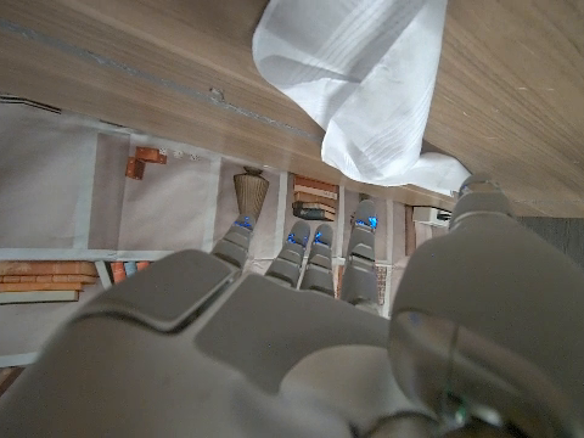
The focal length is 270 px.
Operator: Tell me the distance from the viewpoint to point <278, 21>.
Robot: around 17.8 cm
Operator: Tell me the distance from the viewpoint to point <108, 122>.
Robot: around 51.0 cm
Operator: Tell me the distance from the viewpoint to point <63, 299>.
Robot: around 50.6 cm
